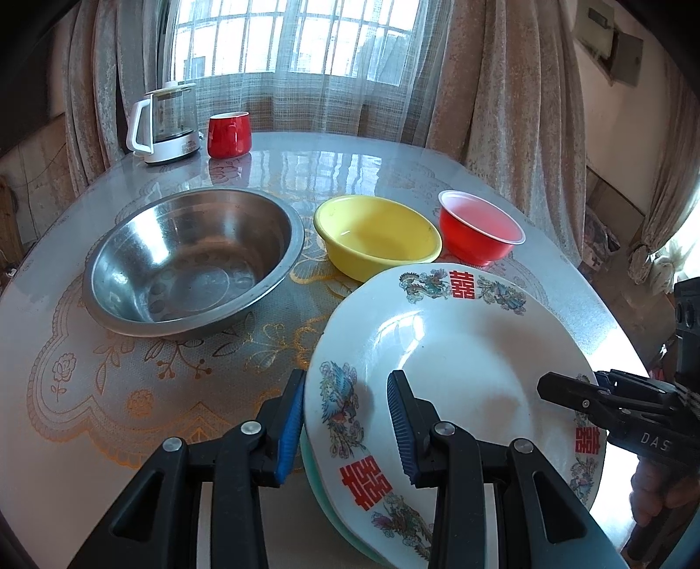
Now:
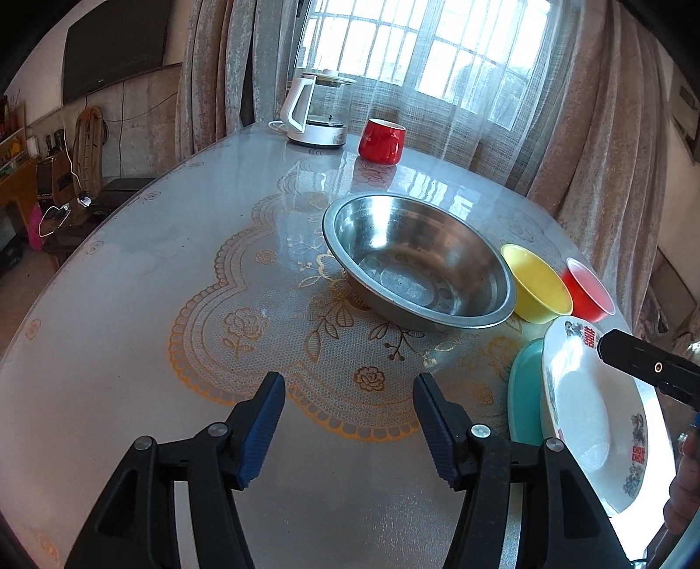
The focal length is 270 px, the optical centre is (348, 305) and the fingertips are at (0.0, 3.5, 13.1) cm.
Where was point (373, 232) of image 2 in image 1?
[149, 250]
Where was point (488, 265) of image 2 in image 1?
[275, 225]
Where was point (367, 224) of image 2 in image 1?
[137, 246]
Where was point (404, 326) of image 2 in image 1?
[178, 338]
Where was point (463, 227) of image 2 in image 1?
[239, 195]
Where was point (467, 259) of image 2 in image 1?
[248, 228]
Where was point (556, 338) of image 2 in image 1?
[366, 300]
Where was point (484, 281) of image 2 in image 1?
[276, 246]
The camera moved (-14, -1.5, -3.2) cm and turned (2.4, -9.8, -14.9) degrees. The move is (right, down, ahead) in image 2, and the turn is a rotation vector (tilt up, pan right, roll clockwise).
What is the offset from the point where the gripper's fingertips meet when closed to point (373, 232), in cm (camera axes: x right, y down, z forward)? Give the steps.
Same point in image 1: (149, 250)
Lens distortion: too large to triangulate
Estimated depth ≈ 26.2 cm
Right of the camera ≈ 2.5 cm
Down from the camera ≈ -7.4 cm
Offset = (right, down, depth) - fingertips = (2.5, -7.4, 26.2) - (0.0, 3.5, 13.1) = (2.5, -10.9, 13.1) cm
If I closed now, would that point be between the fingertips? no
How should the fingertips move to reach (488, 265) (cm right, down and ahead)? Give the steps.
Same point in image 1: (275, 225)
Lens distortion: too large to triangulate
Estimated depth ≈ 23.8 cm
Right of the camera ≈ 13.9 cm
Down from the camera ≈ -3.9 cm
Offset = (right, down, depth) - fingertips = (13.9, -3.9, 23.8) - (0.0, 3.5, 13.1) = (13.9, -7.4, 10.7) cm
If I closed now, would that point be between the fingertips? no
